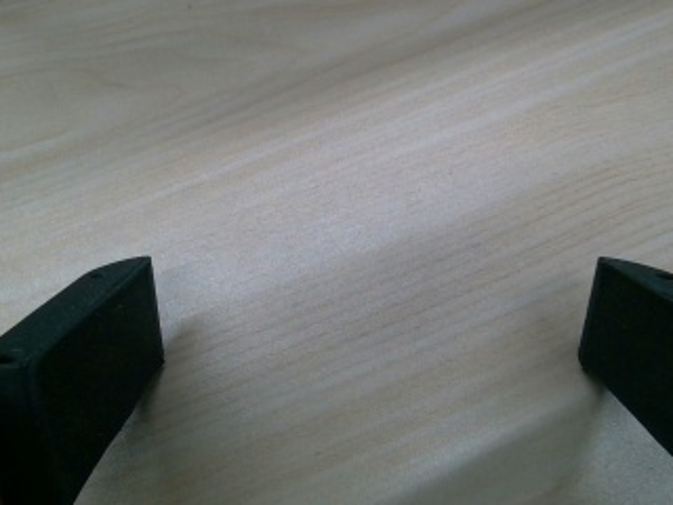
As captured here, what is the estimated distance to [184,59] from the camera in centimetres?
19.4

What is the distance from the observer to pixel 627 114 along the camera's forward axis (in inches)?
7.38

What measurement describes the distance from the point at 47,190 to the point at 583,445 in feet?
0.617

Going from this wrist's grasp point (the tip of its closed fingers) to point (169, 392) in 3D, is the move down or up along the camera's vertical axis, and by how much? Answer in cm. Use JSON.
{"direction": "down", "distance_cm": 2.8}

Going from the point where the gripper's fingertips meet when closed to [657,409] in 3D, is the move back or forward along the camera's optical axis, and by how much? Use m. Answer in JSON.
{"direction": "back", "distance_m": 0.026}

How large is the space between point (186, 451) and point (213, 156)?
10.4 cm

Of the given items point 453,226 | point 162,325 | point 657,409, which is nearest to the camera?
point 657,409

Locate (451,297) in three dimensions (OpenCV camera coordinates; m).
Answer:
(0.037, 0.015, 0.147)

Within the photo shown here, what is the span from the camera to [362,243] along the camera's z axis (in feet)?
0.510

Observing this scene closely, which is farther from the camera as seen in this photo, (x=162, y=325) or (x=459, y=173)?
(x=459, y=173)

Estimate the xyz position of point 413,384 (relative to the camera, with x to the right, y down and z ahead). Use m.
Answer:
(0.022, 0.039, 0.134)

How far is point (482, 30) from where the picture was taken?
210 mm

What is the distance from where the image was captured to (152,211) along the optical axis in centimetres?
15.9

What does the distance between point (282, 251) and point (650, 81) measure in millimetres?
176

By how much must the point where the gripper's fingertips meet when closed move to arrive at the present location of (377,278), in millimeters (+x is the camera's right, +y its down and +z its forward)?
(5, 2, 37)

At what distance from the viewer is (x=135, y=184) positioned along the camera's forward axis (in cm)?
16.4

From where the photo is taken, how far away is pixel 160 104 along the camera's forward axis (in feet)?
0.596

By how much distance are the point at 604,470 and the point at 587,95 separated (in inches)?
5.96

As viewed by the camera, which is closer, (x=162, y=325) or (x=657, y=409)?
(x=657, y=409)

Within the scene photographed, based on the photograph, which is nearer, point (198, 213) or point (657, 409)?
point (657, 409)

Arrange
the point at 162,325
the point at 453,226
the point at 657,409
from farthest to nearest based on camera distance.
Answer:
the point at 453,226
the point at 162,325
the point at 657,409

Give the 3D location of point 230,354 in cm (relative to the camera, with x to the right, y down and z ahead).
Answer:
(-3.2, 3.1, 13.6)

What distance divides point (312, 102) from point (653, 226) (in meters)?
0.134

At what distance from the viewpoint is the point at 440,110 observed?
0.186 m

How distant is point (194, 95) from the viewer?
0.184 meters

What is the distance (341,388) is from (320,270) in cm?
3.8

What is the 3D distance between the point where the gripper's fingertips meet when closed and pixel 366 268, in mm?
38
